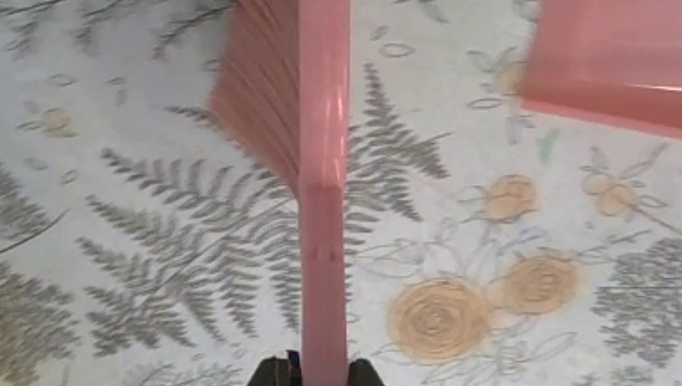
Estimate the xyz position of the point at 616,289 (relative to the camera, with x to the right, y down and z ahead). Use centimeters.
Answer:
(10.7, 3.8, 30.0)

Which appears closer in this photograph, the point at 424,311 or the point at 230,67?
the point at 230,67

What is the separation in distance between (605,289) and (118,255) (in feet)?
0.61

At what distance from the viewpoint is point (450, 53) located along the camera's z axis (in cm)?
26.1

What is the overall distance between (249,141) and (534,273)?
0.391 ft

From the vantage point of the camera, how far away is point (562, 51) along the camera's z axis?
0.857 ft

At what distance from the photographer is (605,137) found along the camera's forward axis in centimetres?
27.4

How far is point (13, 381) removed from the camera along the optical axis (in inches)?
12.35

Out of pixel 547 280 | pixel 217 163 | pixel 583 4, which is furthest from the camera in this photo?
pixel 547 280

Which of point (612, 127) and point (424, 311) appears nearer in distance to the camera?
point (612, 127)

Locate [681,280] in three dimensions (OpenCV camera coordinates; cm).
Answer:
(13.2, 3.4, 29.8)

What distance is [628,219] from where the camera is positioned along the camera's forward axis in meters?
0.29

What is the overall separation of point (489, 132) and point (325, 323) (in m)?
0.17

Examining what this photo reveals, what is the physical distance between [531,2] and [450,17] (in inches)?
1.03

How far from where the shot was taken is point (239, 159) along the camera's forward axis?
0.903 ft

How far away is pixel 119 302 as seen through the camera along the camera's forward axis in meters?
0.30

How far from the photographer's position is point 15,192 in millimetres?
279
